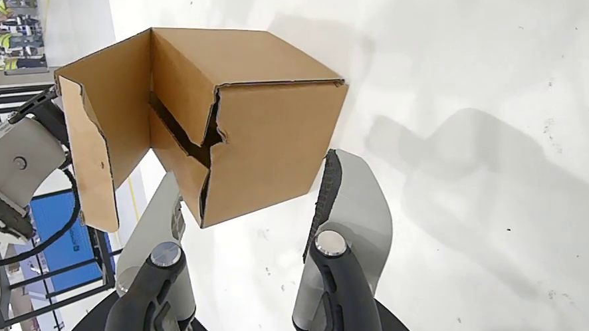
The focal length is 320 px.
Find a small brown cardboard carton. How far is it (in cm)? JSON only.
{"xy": [235, 111], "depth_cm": 13.6}
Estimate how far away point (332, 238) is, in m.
0.08
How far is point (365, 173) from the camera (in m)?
0.10
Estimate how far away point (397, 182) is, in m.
0.16
